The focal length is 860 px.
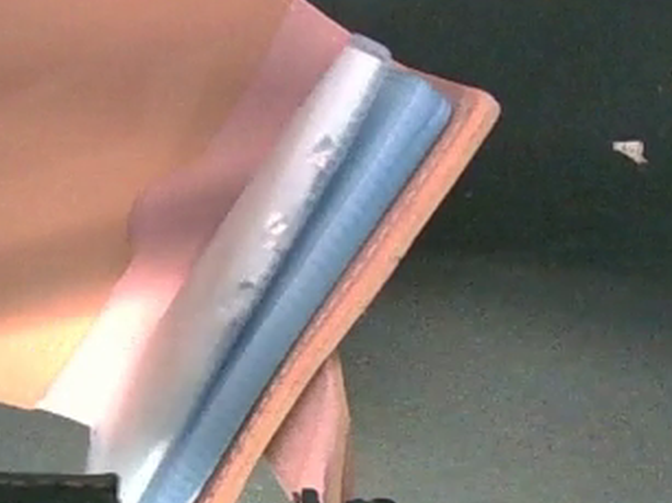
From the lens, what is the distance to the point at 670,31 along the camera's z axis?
6.67 inches

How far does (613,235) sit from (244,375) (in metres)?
0.088

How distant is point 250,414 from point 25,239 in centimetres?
7.1

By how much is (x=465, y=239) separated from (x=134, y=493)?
0.086 metres

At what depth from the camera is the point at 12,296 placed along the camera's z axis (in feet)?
0.552

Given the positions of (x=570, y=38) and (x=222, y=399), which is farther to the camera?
(x=570, y=38)

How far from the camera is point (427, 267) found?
18.0cm

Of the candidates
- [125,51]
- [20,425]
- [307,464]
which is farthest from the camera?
[20,425]

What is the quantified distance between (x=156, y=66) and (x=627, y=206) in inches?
3.79

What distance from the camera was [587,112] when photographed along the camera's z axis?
173 mm

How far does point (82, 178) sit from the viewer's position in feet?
0.542

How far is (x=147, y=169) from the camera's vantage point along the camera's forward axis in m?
0.171

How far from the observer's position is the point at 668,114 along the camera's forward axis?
170 mm

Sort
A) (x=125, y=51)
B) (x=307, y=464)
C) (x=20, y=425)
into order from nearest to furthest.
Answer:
(x=307, y=464) < (x=125, y=51) < (x=20, y=425)

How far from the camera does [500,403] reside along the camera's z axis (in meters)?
0.177

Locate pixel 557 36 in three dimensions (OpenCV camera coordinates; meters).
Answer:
(0.045, -0.044, 0.174)

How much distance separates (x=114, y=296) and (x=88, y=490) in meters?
0.083

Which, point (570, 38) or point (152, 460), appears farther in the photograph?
point (570, 38)

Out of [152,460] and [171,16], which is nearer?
[152,460]

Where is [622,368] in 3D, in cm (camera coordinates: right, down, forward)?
(5.7, 2.3, 17.2)

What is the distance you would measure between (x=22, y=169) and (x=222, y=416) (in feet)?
0.228

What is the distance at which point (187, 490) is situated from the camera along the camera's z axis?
0.123 m

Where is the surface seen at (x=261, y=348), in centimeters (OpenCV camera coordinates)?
(-1.1, 1.4, 12.0)
